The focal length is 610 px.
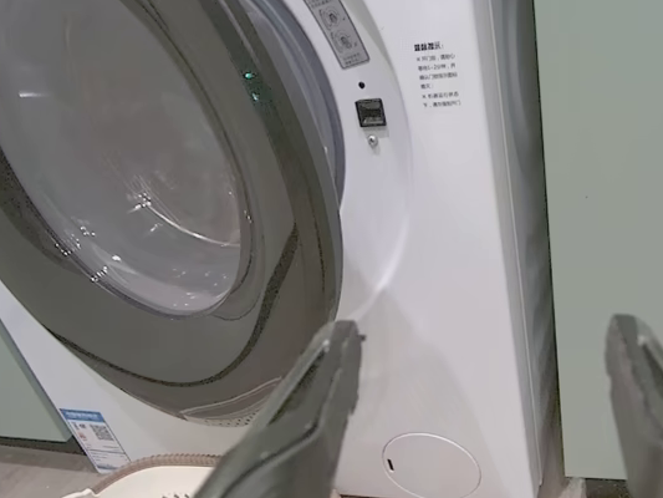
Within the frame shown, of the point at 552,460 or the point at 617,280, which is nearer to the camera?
the point at 617,280

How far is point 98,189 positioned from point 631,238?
0.516 metres

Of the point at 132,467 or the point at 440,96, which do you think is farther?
the point at 132,467

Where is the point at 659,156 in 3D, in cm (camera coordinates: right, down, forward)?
(24.0, -6.8, 40.9)

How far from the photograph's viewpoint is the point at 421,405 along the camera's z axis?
24.35 inches

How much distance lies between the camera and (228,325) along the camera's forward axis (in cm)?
59.3

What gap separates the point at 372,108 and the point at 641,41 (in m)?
0.211

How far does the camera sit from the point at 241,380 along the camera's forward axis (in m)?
0.604

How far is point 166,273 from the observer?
665 millimetres

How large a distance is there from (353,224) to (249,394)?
0.191 metres

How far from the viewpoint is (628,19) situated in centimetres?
37.4

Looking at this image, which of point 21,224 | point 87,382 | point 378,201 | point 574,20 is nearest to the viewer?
point 574,20

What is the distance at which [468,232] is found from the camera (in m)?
0.496

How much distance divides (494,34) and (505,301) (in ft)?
0.748

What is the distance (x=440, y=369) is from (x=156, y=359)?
0.934 feet

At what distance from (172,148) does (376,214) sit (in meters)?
0.200

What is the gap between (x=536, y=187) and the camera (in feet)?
1.652

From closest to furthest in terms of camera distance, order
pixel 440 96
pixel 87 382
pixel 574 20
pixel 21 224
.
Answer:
1. pixel 574 20
2. pixel 440 96
3. pixel 21 224
4. pixel 87 382

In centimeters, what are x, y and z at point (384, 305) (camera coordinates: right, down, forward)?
(5.0, 5.4, 56.9)

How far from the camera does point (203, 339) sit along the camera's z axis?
2.039 feet

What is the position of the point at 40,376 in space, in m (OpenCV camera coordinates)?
(-0.346, 0.156, 0.836)

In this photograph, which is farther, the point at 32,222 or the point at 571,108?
the point at 32,222

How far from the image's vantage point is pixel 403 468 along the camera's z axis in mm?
681
